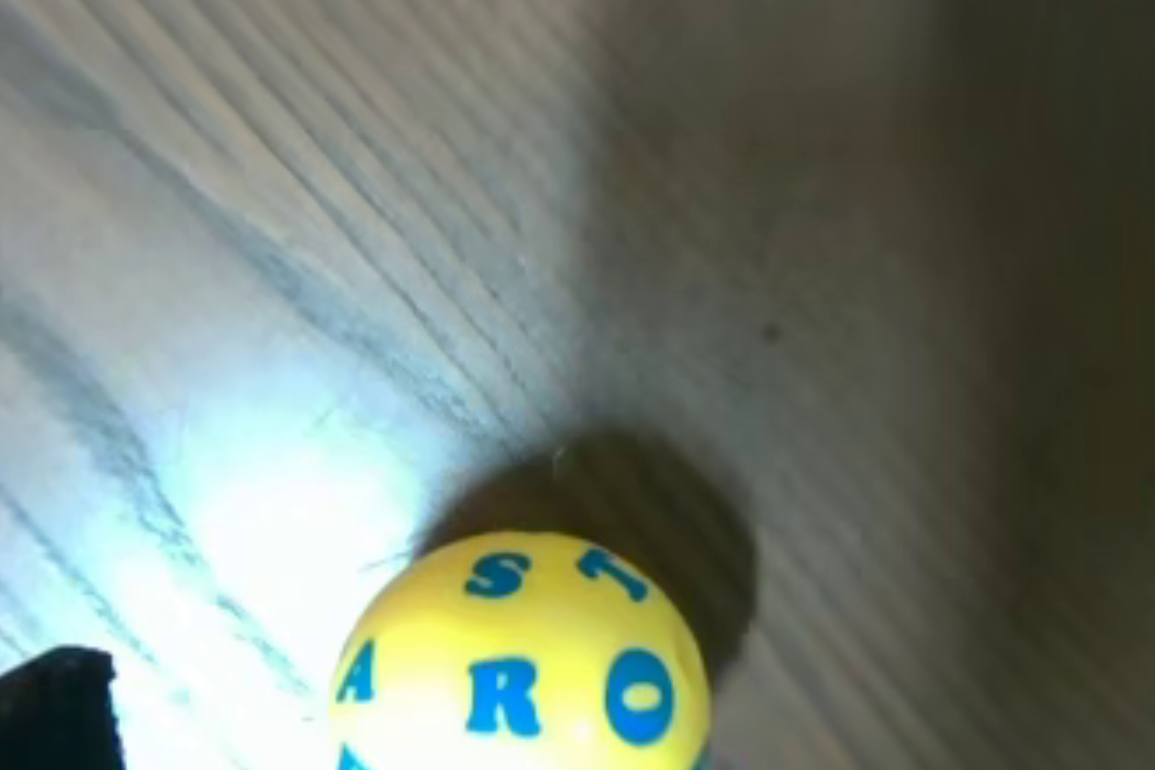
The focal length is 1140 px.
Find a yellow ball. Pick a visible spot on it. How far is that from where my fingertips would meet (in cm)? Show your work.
Where the fingertips would meet: pixel (636, 716), depth ≈ 9.5 cm
Yellow ball: pixel (516, 726), depth ≈ 16.9 cm
Ahead = object depth - fingertip depth = 16.9 - 9.5 = 7.4 cm
Right of the fingertips ≈ -1.9 cm
Down from the fingertips ≈ 2.8 cm
Total distance = √(ahead² + right² + down²) = √(7.4² + (-1.9)² + 2.8²) = 8.1 cm
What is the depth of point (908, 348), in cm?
23.1
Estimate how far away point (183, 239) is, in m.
0.222
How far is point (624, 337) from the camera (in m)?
0.227
